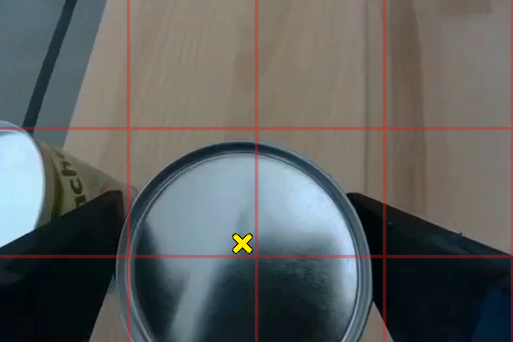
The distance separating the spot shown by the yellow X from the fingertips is 0.6 inches.
